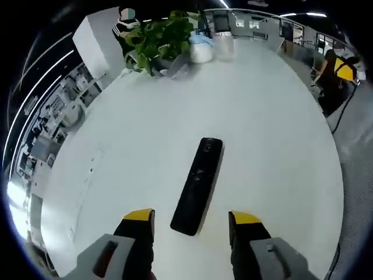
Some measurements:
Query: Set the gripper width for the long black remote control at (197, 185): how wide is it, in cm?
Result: 3.9
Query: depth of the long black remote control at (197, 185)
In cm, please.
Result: 17.1
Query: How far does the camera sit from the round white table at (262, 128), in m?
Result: 0.199
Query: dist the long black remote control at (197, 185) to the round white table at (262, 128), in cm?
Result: 15.4
